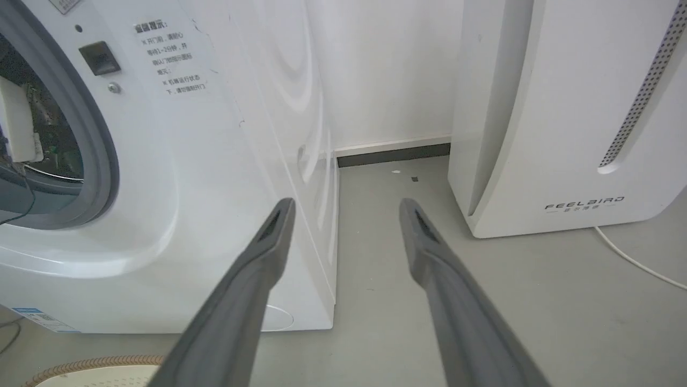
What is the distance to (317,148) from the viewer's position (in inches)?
20.18

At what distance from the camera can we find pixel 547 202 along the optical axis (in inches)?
19.17

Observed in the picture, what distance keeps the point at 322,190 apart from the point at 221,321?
0.458m

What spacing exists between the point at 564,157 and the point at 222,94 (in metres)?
0.494

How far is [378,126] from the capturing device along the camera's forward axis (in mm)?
784

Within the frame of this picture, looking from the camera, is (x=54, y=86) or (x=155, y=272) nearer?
(x=54, y=86)

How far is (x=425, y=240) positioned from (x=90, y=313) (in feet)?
2.078

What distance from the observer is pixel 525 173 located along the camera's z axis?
43.8 centimetres

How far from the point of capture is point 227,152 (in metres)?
0.225

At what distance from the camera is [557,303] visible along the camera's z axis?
46.1 centimetres

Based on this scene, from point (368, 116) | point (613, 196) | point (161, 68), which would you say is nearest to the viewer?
point (161, 68)

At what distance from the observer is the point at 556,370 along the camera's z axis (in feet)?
1.276

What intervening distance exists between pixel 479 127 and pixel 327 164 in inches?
12.68

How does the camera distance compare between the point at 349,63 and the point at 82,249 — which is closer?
the point at 82,249

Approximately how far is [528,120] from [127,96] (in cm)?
47.3

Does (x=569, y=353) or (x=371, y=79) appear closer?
(x=569, y=353)

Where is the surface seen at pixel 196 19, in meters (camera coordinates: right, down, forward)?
(-0.093, -0.109, 0.163)

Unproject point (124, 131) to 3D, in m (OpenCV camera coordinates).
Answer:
(-0.201, -0.055, 0.237)

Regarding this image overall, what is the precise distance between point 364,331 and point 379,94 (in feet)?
1.897

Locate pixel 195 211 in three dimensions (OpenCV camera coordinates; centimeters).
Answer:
(-15.2, 2.1, 27.2)

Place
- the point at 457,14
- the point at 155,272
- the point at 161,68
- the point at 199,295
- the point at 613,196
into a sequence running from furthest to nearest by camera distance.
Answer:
the point at 457,14 → the point at 613,196 → the point at 199,295 → the point at 155,272 → the point at 161,68

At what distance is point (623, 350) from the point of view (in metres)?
0.387

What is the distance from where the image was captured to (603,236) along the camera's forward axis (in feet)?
1.740
